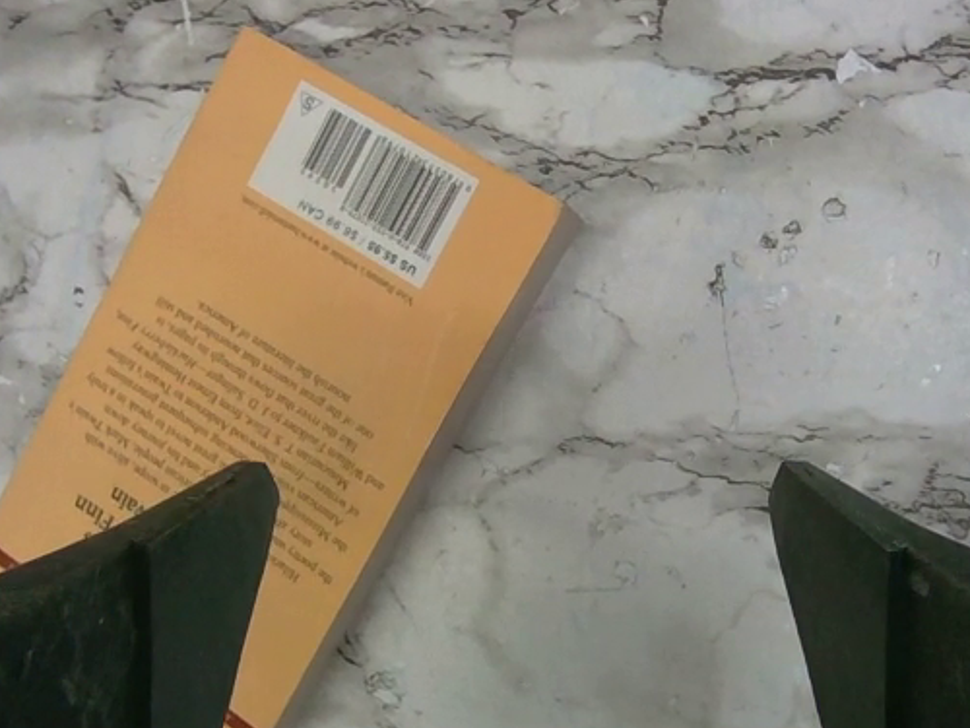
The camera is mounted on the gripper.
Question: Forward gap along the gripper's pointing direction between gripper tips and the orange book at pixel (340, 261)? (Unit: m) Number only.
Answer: 0.084

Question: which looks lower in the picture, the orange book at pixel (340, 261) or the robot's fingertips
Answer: The robot's fingertips

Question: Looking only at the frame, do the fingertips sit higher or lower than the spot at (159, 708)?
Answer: Higher

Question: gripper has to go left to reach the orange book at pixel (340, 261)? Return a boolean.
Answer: True

